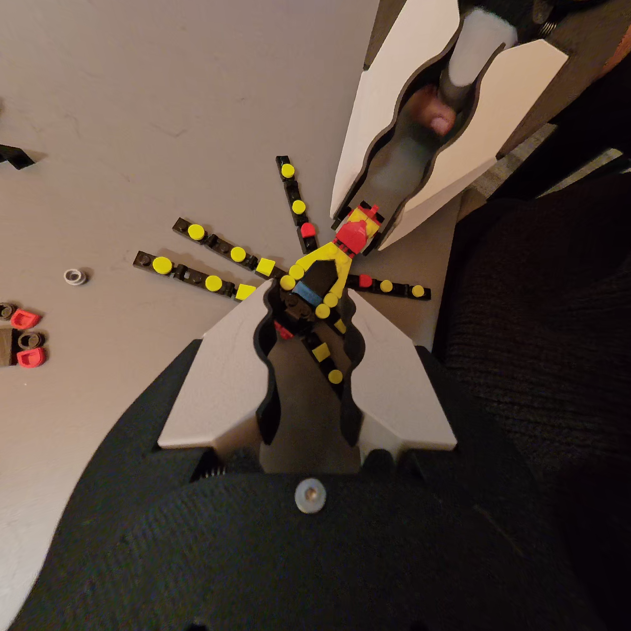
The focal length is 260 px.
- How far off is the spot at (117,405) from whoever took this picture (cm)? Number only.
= 12.3
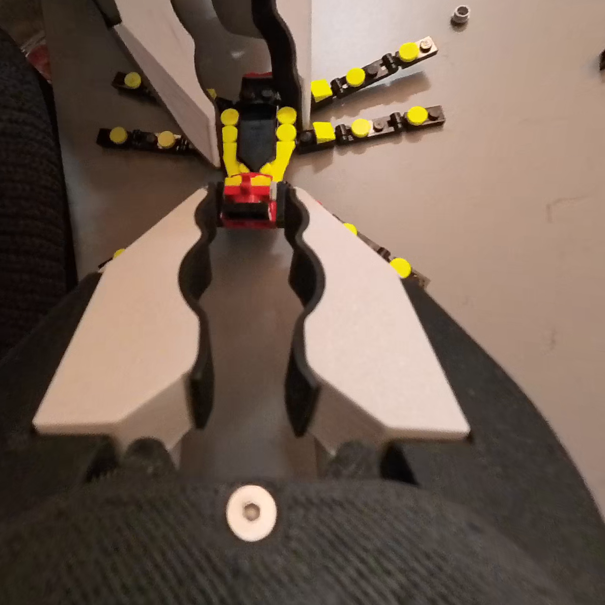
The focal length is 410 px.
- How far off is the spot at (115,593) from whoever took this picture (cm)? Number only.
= 4.8
